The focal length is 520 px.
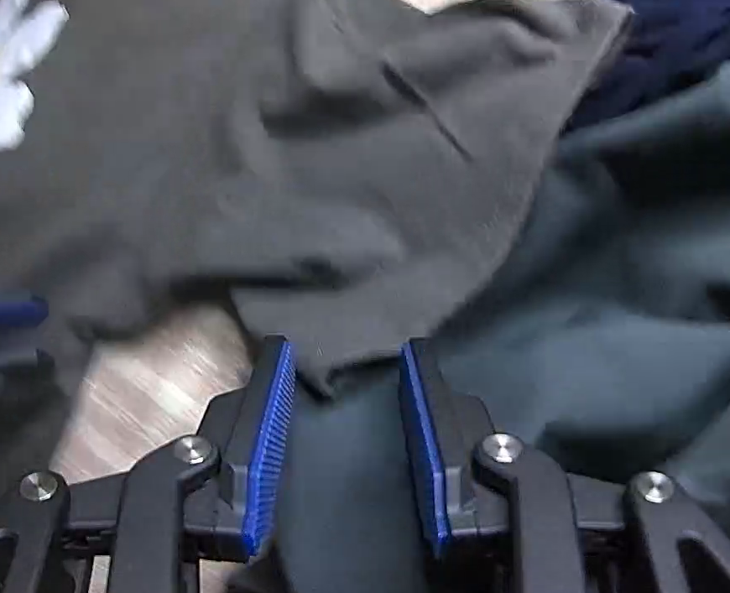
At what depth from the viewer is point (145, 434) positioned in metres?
0.193

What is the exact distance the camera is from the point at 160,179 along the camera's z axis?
0.203m

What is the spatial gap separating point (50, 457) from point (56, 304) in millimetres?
72

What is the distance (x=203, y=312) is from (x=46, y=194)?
0.110 metres

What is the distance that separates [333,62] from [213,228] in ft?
0.263

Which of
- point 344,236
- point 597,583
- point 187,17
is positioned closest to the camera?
point 597,583

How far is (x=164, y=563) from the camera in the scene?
0.184 ft

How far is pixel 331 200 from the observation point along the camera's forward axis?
0.591ft

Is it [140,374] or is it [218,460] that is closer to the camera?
[218,460]

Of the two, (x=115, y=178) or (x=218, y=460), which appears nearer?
(x=218, y=460)

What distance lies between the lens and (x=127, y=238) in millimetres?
200

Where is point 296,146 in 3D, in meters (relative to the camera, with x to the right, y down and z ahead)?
(-0.026, -0.058, 0.192)

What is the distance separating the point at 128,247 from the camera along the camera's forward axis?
199 mm

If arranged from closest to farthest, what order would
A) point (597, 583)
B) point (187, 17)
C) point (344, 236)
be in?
point (597, 583)
point (344, 236)
point (187, 17)

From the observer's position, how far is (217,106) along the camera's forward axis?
0.668ft

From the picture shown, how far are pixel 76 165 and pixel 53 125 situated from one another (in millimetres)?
38

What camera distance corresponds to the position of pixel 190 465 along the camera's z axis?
0.246 feet

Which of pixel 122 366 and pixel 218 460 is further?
pixel 122 366

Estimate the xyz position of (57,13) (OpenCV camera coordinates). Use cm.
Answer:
(-19.8, -17.3, 25.1)

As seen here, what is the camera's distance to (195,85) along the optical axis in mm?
209

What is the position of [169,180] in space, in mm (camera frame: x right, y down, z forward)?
(-82, -47, 202)

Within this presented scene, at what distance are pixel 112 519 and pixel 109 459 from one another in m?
0.150

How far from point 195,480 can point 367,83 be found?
155mm
